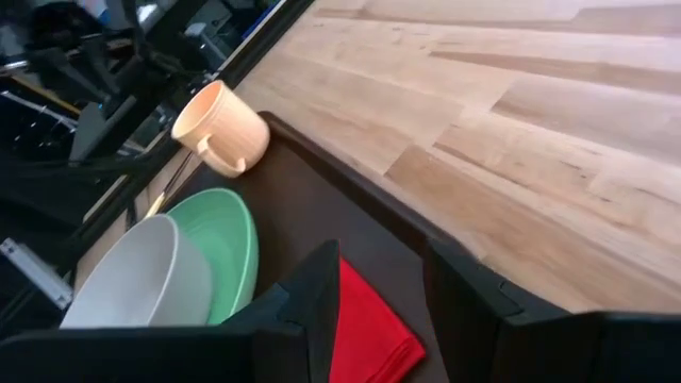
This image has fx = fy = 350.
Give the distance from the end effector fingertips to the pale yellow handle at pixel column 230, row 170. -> Something like 0.318 m.
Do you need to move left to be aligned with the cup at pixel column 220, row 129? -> Yes
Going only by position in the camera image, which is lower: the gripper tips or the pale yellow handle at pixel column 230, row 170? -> The gripper tips are lower in the camera image.
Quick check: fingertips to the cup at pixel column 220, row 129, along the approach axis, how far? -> Approximately 0.291 m.
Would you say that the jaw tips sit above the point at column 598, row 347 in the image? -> Yes.
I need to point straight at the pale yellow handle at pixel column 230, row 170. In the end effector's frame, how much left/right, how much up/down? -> Go 0.144 m left and 0.059 m down.
